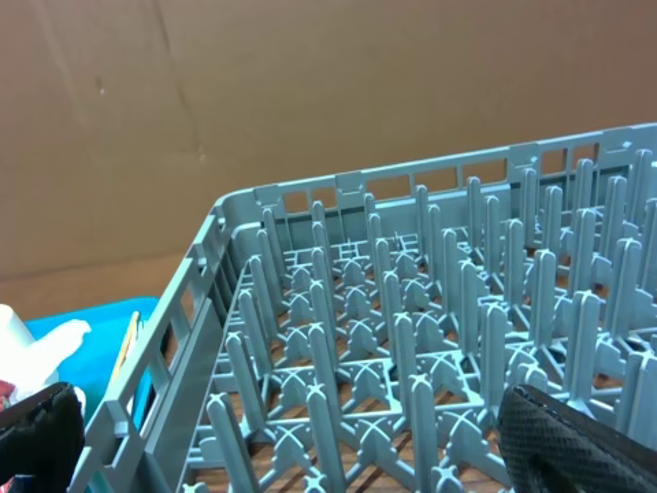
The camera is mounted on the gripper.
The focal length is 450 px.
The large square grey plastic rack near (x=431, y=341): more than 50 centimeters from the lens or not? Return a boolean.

False

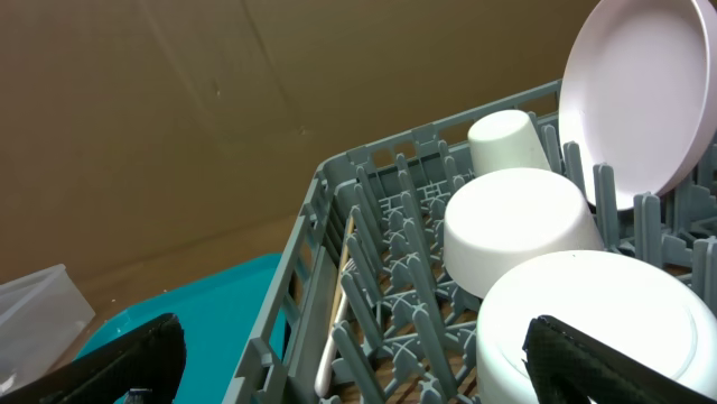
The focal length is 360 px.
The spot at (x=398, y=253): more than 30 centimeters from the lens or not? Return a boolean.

True

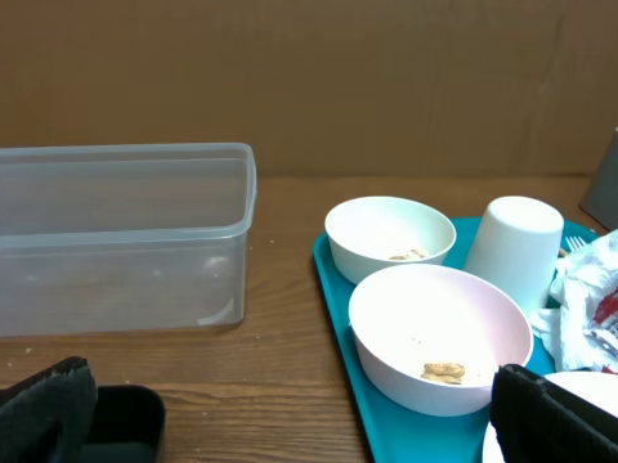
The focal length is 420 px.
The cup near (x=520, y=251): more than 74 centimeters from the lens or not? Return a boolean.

False

